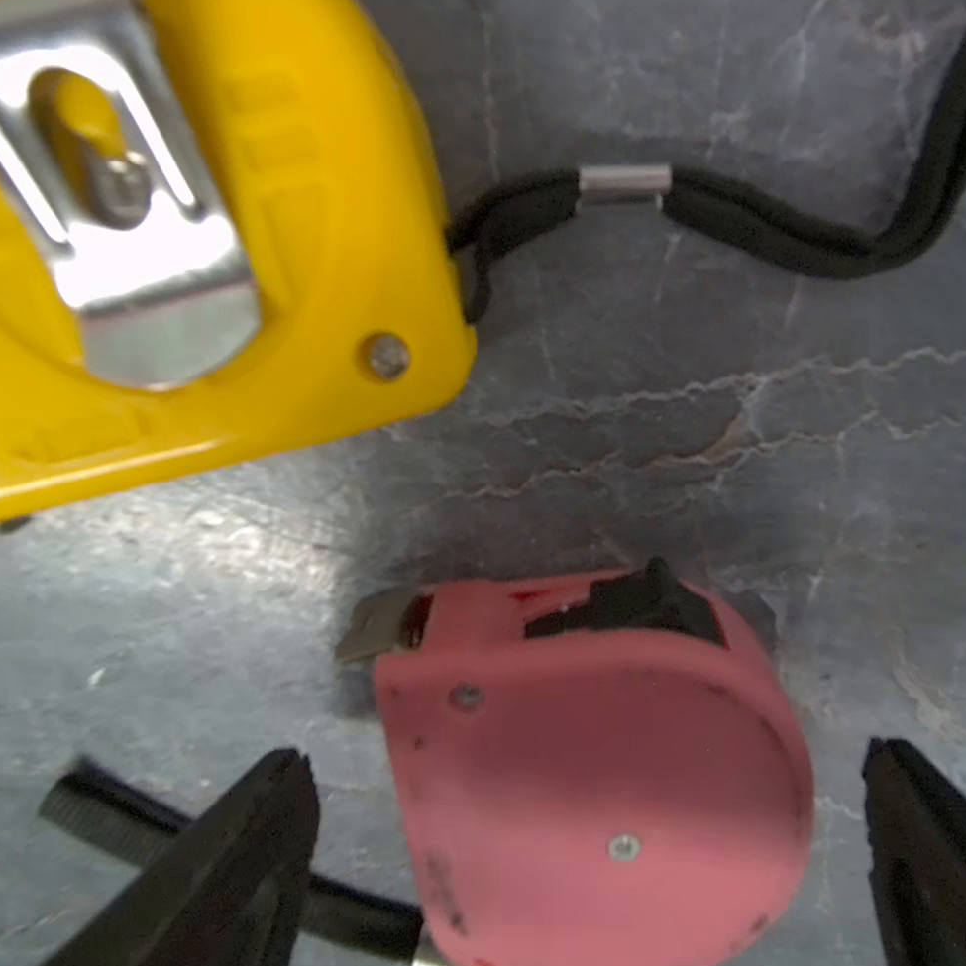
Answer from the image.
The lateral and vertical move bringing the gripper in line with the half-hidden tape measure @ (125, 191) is 44 millimetres left and 78 millimetres up.
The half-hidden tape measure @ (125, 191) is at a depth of 63 millimetres.
